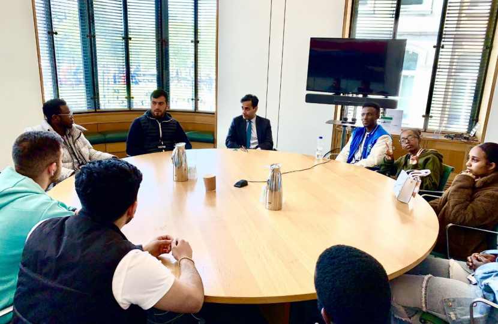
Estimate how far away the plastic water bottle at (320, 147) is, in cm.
308.4
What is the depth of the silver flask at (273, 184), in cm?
193.2
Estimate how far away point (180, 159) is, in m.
2.355
